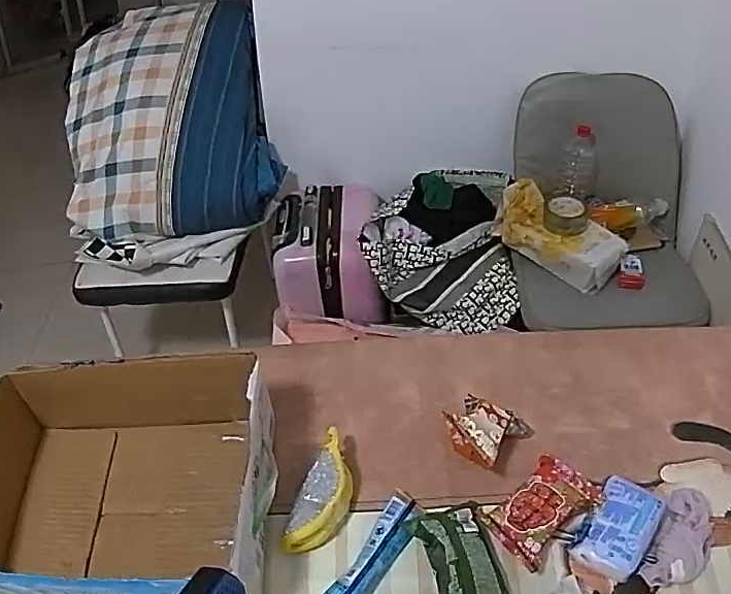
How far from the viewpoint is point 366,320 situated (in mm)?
1453

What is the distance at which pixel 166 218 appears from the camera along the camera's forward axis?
1.435 meters

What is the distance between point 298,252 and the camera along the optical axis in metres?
1.381

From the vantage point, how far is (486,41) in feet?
4.337

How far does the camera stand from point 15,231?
8.261ft

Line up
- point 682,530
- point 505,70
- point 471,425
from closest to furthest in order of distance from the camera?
1. point 682,530
2. point 471,425
3. point 505,70

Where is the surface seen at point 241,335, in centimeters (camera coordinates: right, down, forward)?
(-37.9, 10.9, 191.9)

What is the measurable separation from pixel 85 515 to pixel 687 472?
2.343ft

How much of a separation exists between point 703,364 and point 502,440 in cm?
31.2

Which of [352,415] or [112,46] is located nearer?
[352,415]

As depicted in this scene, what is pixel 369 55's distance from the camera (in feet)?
4.483

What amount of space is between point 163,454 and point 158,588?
234mm

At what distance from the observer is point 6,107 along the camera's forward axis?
359.4cm

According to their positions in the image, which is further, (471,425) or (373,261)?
(373,261)

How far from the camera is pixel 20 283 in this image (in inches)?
88.83

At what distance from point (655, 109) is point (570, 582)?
1172 millimetres

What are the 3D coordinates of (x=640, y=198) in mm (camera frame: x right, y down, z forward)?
(646, -253, 1419)

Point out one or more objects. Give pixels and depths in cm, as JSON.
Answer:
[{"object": "empty cardboard box", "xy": [115, 485], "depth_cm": 69.7}, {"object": "red snack bag", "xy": [542, 504], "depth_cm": 61.0}, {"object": "orange snack bag", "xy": [480, 426], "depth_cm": 66.8}, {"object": "blue stick pack", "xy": [358, 583], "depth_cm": 58.0}, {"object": "blue tissue pack", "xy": [621, 527], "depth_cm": 57.4}, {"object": "yellow banana-shaped pouch", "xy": [319, 493], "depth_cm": 64.2}]
